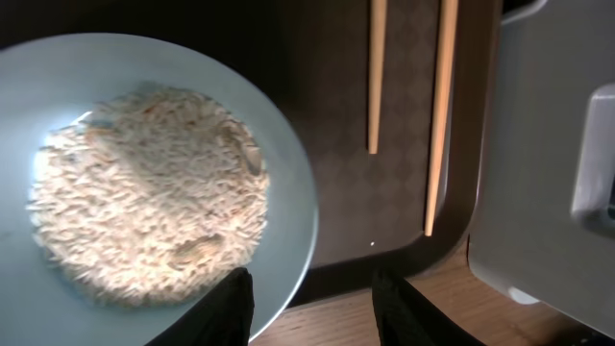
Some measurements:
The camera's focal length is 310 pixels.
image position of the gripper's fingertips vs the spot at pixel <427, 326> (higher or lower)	higher
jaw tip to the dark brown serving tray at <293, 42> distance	10.5 cm
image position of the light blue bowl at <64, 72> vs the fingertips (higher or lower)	higher
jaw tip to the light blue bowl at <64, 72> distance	10.0 cm
